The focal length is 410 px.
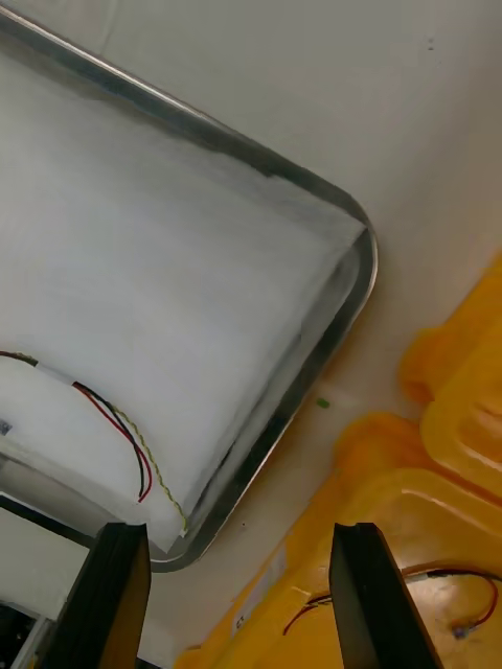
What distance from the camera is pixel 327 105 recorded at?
0.199 meters

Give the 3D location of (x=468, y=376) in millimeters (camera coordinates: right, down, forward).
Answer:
(92, 17, 167)

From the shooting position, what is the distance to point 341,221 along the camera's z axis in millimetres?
193

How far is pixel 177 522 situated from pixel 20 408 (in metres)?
0.125

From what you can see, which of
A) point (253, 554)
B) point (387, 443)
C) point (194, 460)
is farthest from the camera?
point (253, 554)

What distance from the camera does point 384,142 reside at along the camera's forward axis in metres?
0.202

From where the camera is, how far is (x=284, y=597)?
21.5cm

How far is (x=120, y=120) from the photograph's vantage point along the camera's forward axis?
20.3 cm

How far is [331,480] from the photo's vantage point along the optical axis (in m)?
0.262

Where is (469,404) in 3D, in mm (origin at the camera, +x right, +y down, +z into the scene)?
(94, 29, 171)

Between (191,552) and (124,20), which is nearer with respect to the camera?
(124,20)

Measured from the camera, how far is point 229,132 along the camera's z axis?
177 mm

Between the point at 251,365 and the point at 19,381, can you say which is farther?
the point at 19,381

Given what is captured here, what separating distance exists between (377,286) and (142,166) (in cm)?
13.9

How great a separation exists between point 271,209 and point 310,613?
286 millimetres

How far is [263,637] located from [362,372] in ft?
0.517

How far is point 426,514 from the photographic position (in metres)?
0.265

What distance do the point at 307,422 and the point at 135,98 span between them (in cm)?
19.7

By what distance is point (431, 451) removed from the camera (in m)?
0.178

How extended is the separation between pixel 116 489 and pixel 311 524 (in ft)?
0.426

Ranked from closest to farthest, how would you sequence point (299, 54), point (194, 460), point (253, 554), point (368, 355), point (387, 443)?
point (299, 54) → point (387, 443) → point (368, 355) → point (194, 460) → point (253, 554)

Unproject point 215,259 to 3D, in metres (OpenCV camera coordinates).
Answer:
(-0.014, -0.040, 0.221)

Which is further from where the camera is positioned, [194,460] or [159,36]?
[194,460]
